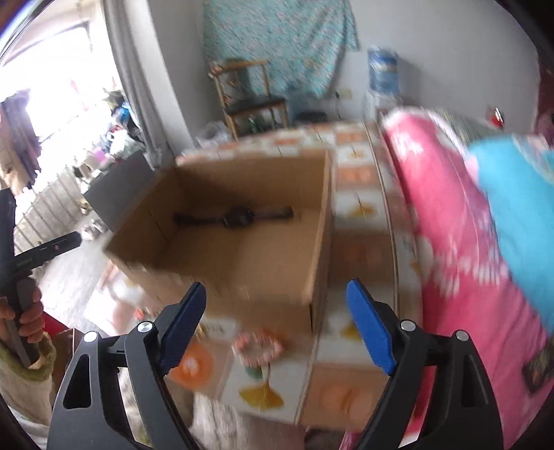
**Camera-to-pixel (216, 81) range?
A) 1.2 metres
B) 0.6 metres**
A

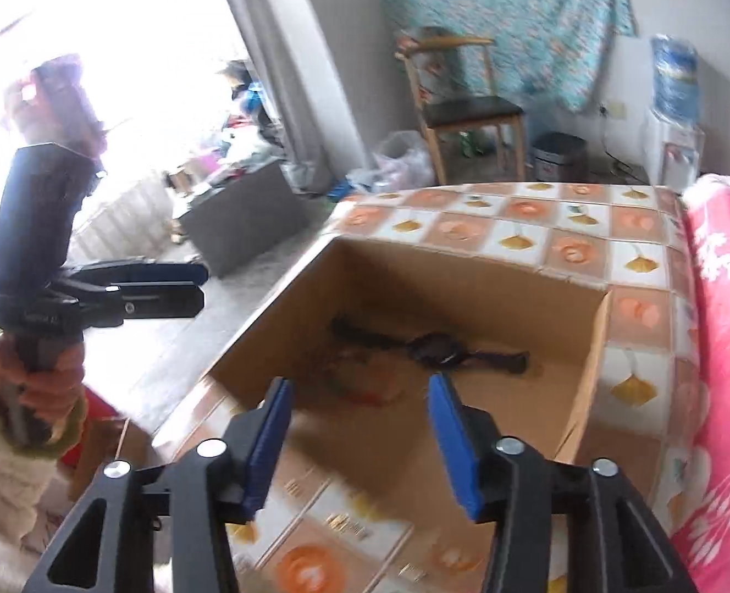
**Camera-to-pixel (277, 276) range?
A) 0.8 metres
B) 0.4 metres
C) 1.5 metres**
C

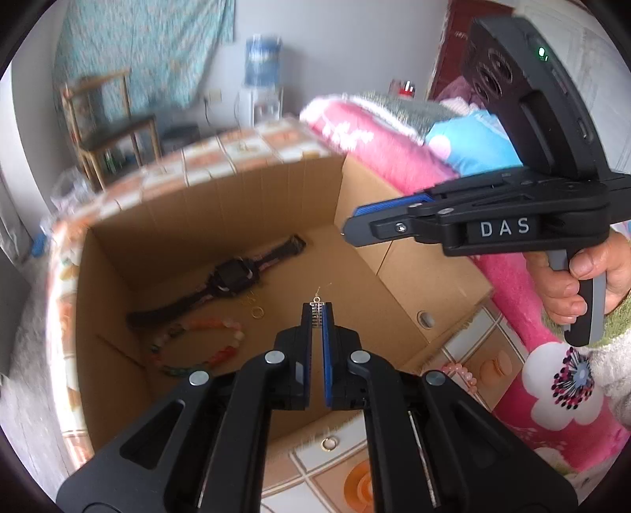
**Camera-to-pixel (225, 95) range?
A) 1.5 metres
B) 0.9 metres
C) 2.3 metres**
A

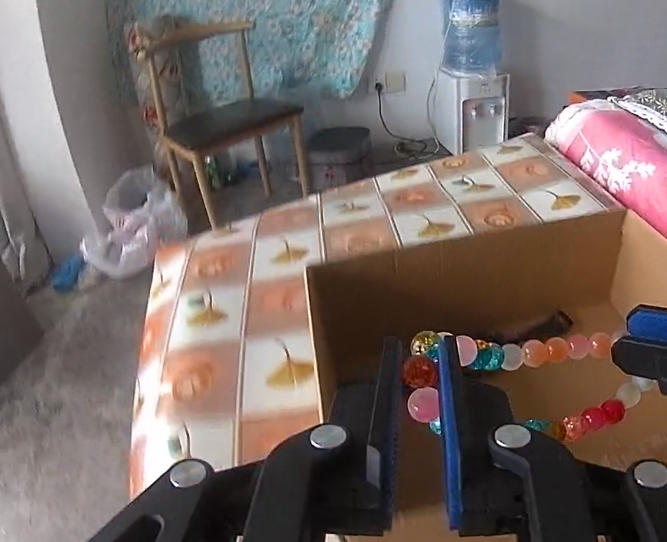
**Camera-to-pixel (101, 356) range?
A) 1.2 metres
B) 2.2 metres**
A

